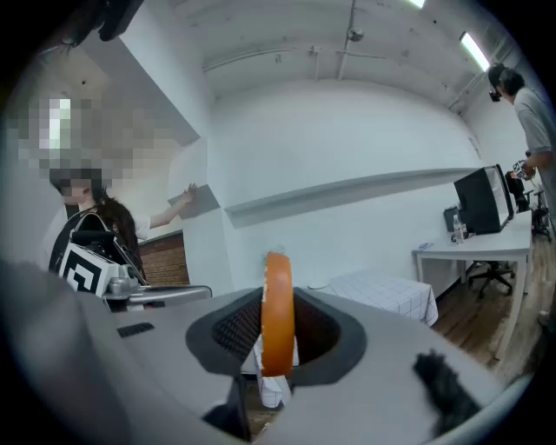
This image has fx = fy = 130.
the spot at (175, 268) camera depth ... 1.097 metres
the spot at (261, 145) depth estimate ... 0.973 metres
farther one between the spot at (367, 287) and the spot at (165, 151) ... the spot at (165, 151)
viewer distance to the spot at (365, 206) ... 0.922 metres
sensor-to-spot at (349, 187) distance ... 0.961 metres
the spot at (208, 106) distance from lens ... 1.100 metres
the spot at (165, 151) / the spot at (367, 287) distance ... 1.973 metres
